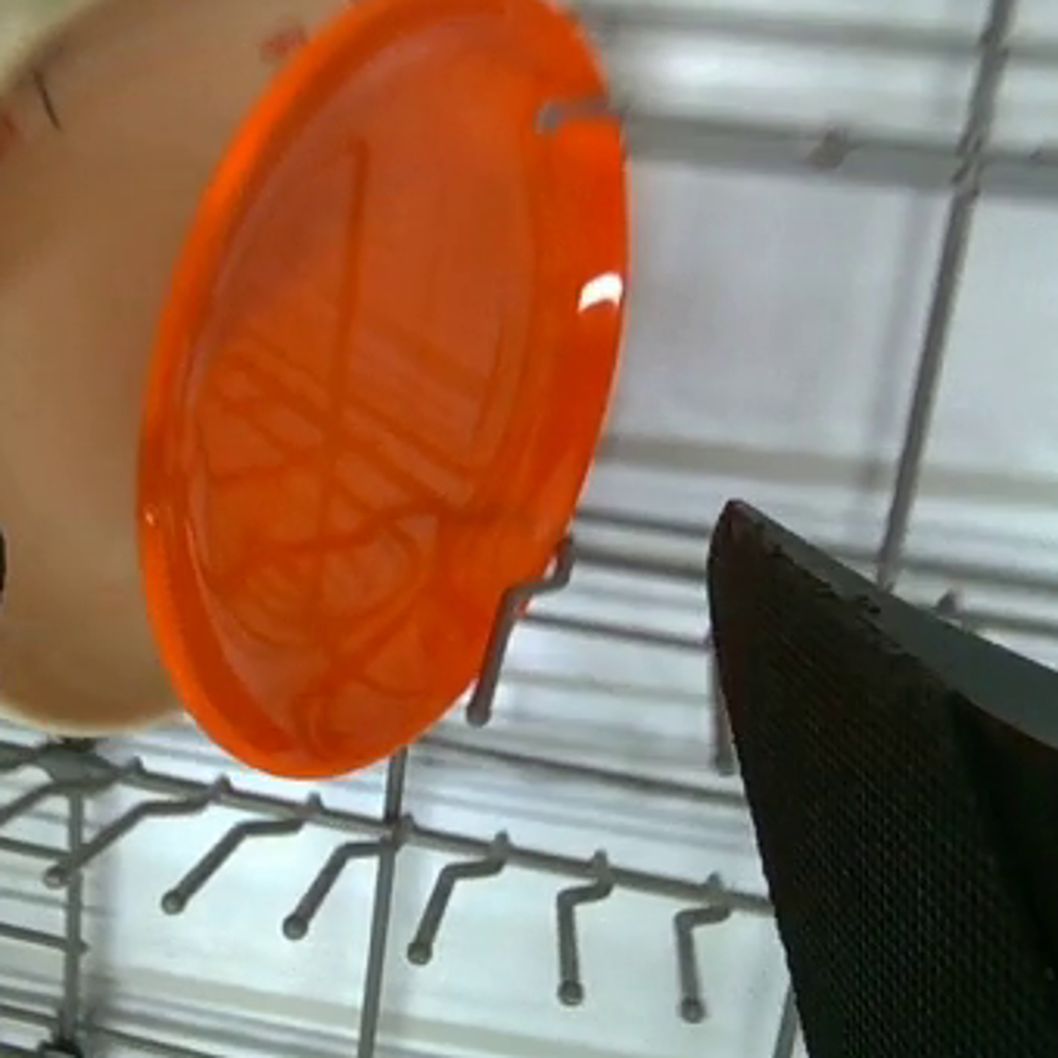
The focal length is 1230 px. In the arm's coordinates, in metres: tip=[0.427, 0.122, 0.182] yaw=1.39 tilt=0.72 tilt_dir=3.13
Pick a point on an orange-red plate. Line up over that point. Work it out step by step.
Orange-red plate: pixel (381, 371)
Spot straight below the gripper: (440, 377)
Gap right in the image ~ -0.010 m
Gap up in the image ~ 0.003 m
Image right, in the arm's axes = (cos(yaw), sin(yaw)) = (cos(1.39), sin(1.39)) = (0.180, 0.984)
Image up, in the arm's axes = (-sin(yaw), cos(yaw)) = (-0.984, 0.180)
Move = gap right * image right + gap up * image up = -0.010 * (0.180, 0.984) + 0.003 * (-0.984, 0.180) = (-0.005, -0.009) m
New position = tip + move = (0.427, 0.122) + (-0.005, -0.009) = (0.422, 0.113) m
Distance to move = sqrt((-0.005)**2 + (-0.009)**2) = 0.010 m
Lined up to begin with (within 0.02 m)? 0.010 < 0.02, so yes
